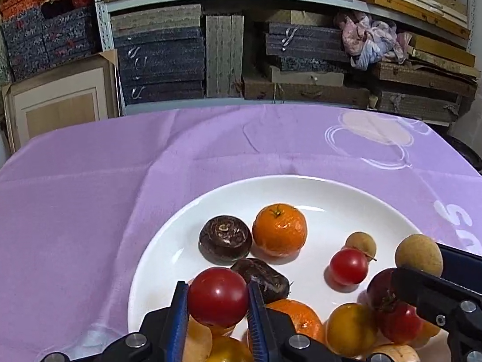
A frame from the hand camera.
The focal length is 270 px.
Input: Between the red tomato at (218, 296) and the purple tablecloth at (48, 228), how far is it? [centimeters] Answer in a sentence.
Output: Measured point to point, the purple tablecloth at (48, 228) and the red tomato at (218, 296) are 27.6 centimeters apart.
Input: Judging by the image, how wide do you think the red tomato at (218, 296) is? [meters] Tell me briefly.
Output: Edge to edge, the red tomato at (218, 296) spans 0.026 meters.
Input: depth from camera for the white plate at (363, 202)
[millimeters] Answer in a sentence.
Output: The camera sees the white plate at (363, 202) at a depth of 247 millimeters.
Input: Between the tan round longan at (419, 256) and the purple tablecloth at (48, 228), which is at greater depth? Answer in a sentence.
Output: Comparing how far the tan round longan at (419, 256) and the purple tablecloth at (48, 228) are from the camera, the farther is the purple tablecloth.
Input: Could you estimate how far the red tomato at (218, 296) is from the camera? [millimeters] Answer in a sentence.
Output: The distance from the camera to the red tomato at (218, 296) is 108 millimeters.
